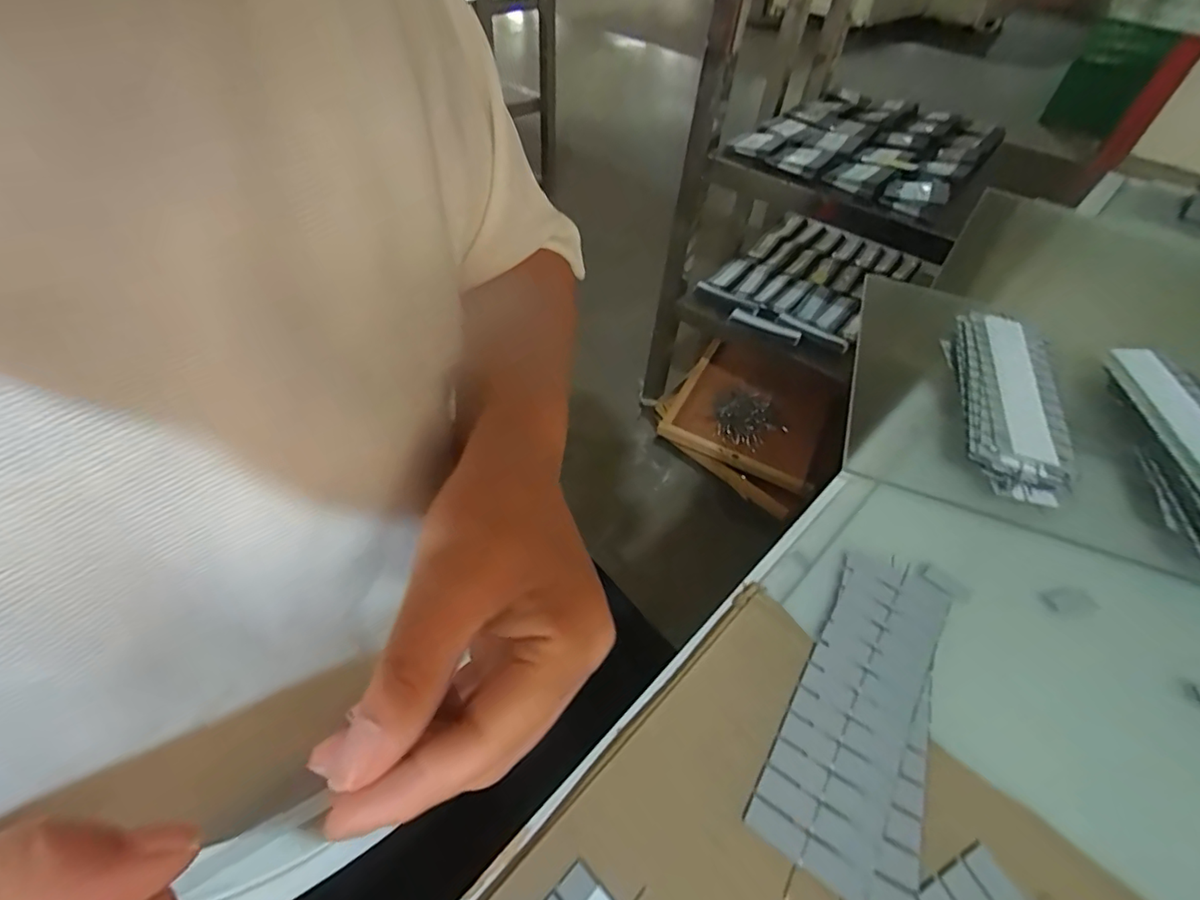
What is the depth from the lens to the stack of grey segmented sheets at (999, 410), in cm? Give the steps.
Opposite edges: (988, 313), (1032, 504)
True size parallel to the image plane ~ 11.3 cm
Apparent size = sqrt((1032 - 988)**2 + (504 - 313)**2) = 196 px
Focal length ~ 530 px
Distance = focal length * true size / apparent size = 530 * 11.3 / 196 = 30.6 cm
